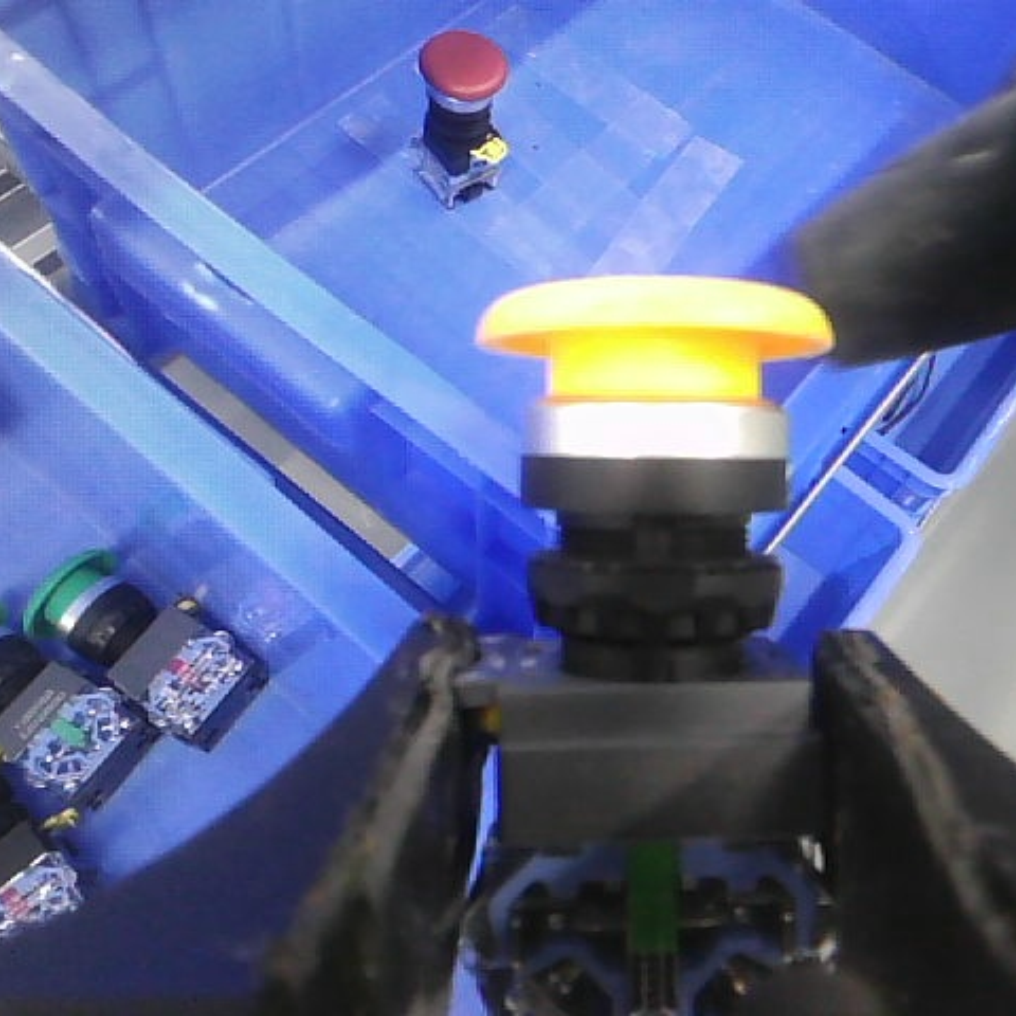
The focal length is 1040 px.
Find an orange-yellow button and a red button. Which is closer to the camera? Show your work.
Orange-yellow button: pixel (621, 337), depth ≈ 11.0 cm
Red button: pixel (464, 64), depth ≈ 46.3 cm
Comparison: 11.0 < 46.3
Answer: orange-yellow button
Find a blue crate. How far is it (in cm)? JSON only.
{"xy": [102, 439], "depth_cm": 28.5}
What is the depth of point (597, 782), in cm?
10.7
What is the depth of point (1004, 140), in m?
0.150
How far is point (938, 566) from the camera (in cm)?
133.3
